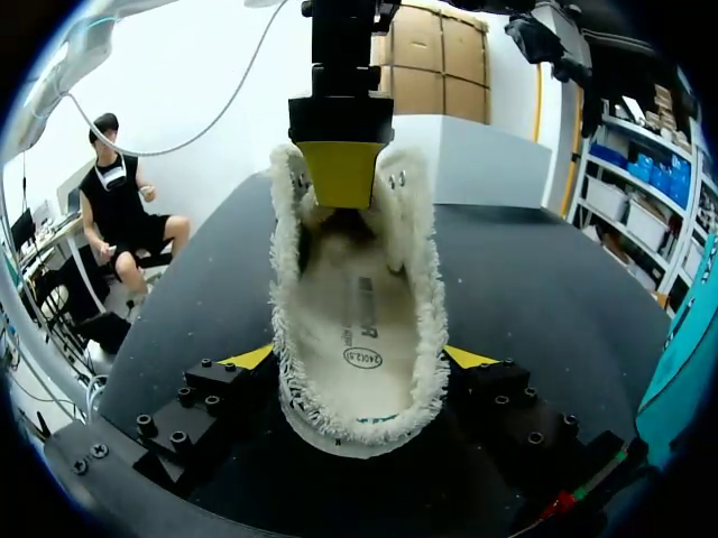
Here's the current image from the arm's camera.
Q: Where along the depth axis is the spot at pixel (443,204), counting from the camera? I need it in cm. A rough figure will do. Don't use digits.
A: thirty-six centimetres
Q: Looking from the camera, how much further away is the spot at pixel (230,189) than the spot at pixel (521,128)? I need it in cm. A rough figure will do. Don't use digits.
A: thirty-six centimetres
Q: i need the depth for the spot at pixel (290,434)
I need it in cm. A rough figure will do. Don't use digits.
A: nine centimetres
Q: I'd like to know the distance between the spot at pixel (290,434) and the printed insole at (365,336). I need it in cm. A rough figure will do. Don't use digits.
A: six centimetres
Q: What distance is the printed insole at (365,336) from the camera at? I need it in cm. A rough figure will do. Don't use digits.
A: eleven centimetres
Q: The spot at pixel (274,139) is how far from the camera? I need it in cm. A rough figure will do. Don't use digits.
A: one hundred twenty-eight centimetres
